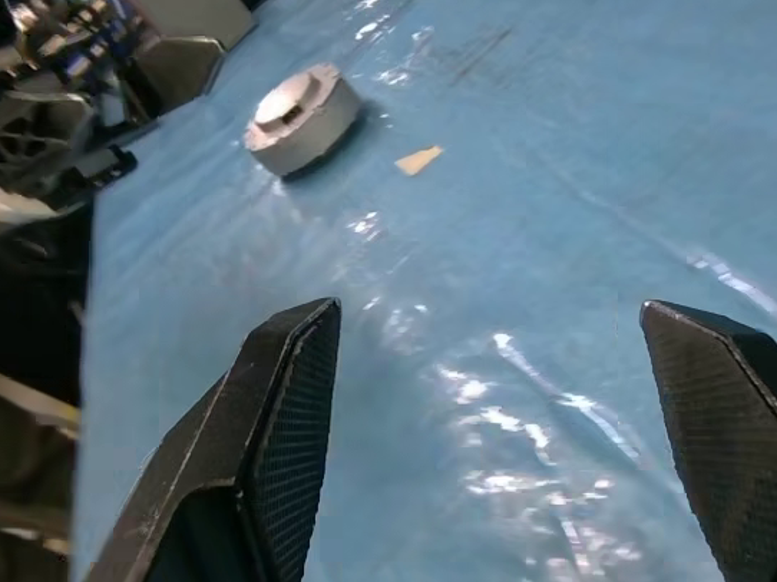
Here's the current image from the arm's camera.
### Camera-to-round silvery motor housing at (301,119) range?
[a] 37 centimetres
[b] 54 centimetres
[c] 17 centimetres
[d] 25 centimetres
[a]

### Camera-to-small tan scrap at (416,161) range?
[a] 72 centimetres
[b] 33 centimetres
[b]

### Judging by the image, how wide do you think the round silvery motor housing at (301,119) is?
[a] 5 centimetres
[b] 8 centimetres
[b]

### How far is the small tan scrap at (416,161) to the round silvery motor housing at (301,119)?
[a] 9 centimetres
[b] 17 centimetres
[a]

